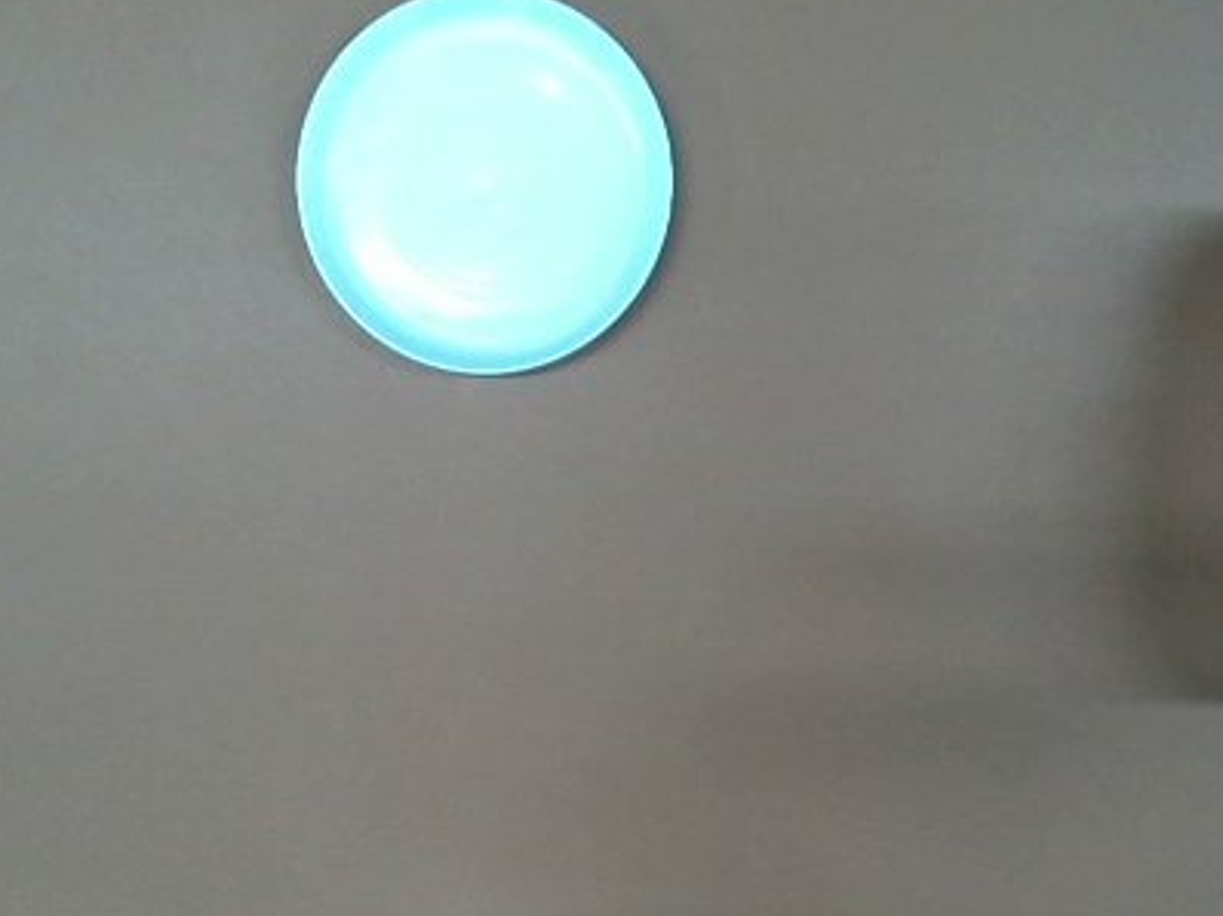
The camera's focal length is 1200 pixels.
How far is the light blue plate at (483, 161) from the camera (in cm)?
59.2
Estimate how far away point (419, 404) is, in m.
0.62
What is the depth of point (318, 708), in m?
0.64
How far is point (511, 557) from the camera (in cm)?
62.7
